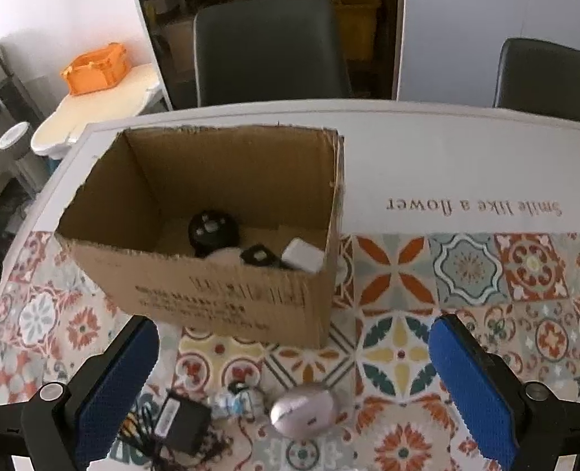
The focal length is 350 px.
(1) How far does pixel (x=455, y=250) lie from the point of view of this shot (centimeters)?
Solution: 38.3 centimetres
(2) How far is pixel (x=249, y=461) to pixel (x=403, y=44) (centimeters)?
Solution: 104.5 centimetres
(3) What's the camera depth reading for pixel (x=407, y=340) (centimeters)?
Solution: 32.7 centimetres
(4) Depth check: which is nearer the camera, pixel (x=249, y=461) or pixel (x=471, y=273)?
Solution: pixel (x=249, y=461)
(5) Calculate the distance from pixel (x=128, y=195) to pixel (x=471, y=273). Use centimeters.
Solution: 40.1 centimetres
